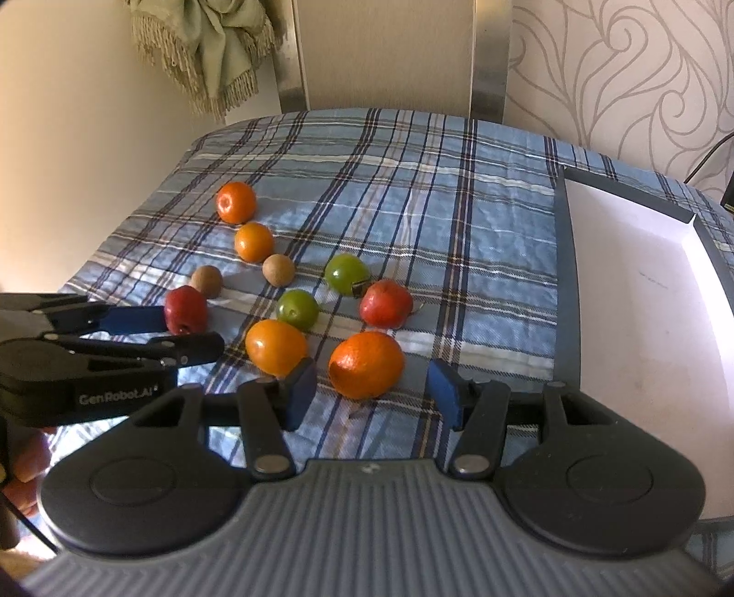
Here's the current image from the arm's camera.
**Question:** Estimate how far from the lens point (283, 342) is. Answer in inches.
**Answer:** 6.9

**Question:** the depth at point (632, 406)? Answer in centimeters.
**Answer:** 15.0

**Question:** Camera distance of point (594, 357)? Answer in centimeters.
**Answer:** 17.7

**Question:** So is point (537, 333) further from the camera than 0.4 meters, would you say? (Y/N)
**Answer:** N

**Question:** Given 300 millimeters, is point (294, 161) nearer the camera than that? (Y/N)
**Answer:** N

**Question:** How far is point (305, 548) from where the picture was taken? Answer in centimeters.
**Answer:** 3.7

